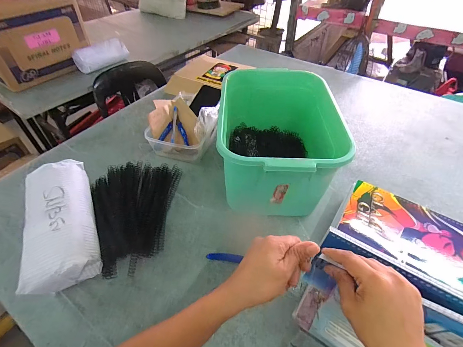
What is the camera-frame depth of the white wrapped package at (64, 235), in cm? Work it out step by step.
Edges: (52, 163), (57, 292)
True size across the line of sight ≈ 24.9 cm
Apparent size = √((57 − 52)² + (292 − 163)²) = 129 px
Focal length ≈ 240 px
Depth = focal length × true size / apparent size = 240 × 24.9 / 129 = 46.3 cm
